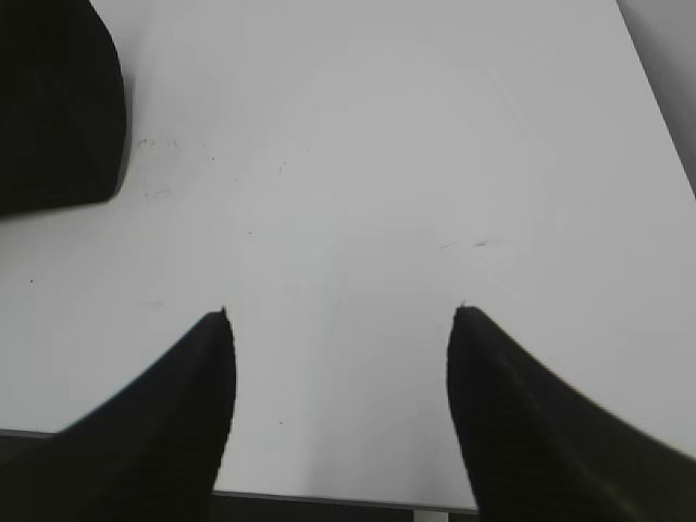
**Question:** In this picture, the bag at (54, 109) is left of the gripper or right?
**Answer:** Left.

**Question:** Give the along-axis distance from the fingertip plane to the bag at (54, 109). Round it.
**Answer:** 26 centimeters.

